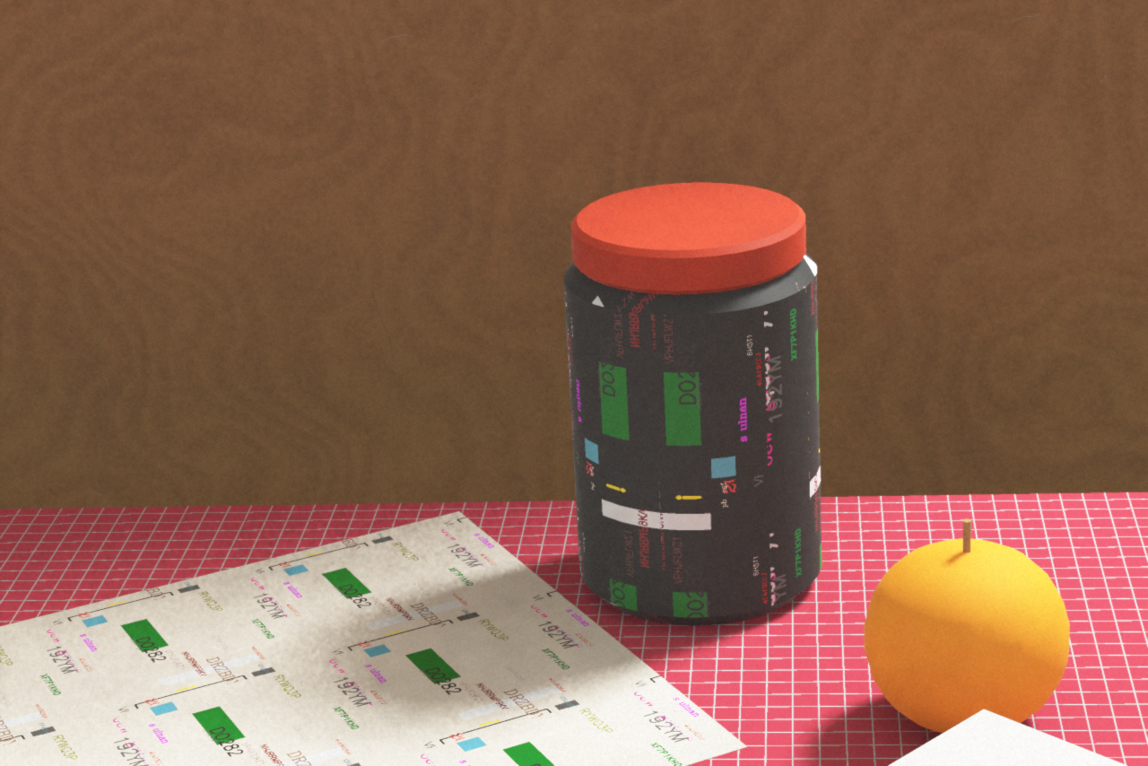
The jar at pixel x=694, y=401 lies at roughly 81.8 cm from the camera.
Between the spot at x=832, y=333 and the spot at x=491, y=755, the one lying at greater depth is the spot at x=832, y=333.
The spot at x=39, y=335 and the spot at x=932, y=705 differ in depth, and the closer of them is the spot at x=932, y=705.
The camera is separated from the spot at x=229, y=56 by 102.5 cm.
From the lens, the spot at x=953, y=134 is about 101.3 cm away.
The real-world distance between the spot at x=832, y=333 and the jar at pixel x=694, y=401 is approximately 24.1 cm.
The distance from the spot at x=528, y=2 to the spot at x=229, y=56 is 12.4 cm.
